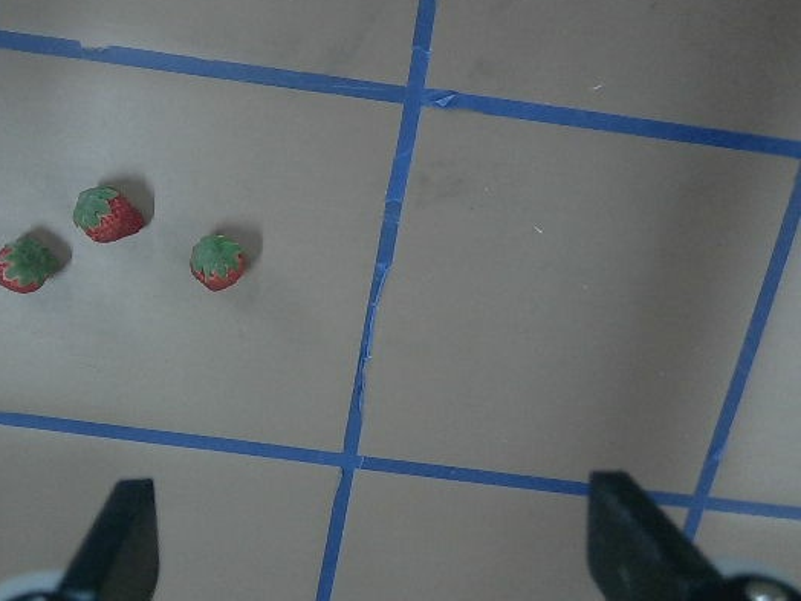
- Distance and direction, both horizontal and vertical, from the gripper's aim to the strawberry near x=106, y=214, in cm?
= left 12.9; up 4.5
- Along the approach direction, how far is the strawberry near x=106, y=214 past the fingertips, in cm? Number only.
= 23.4
